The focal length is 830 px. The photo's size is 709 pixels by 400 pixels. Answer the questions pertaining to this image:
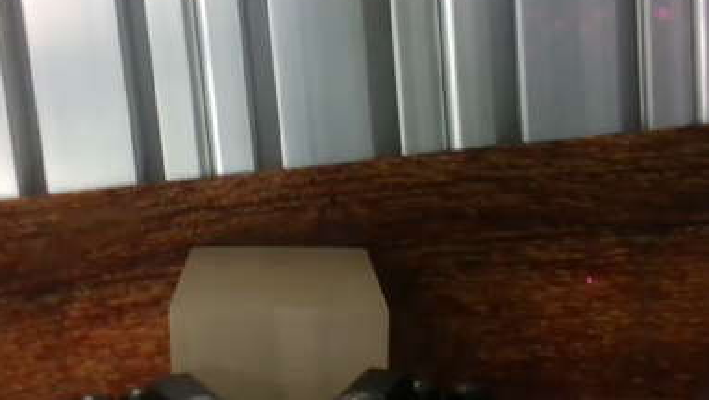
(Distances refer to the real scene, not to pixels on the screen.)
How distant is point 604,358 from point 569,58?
0.101 m

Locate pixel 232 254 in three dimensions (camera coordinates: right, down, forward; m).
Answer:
(-0.039, 0.018, 0.268)

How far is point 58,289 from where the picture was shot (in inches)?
11.00

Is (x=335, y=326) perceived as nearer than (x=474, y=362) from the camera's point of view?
Yes

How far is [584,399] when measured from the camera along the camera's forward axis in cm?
29.6

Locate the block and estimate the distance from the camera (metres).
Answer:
(278, 325), 0.189 metres

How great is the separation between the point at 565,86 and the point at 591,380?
0.100 meters

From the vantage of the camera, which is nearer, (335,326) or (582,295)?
(335,326)

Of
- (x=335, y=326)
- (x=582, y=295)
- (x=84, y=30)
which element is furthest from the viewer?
(x=582, y=295)

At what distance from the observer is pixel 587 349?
0.292 meters

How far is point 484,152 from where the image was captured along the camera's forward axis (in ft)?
0.910

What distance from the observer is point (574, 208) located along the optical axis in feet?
0.926

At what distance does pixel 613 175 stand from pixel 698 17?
57 millimetres

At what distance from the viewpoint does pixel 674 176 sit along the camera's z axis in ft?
0.924

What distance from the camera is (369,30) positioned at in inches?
10.64

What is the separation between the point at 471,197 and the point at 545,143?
0.097ft

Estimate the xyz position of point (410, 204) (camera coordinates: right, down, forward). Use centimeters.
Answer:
(1.8, 0.1, 28.0)

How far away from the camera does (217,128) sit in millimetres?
274
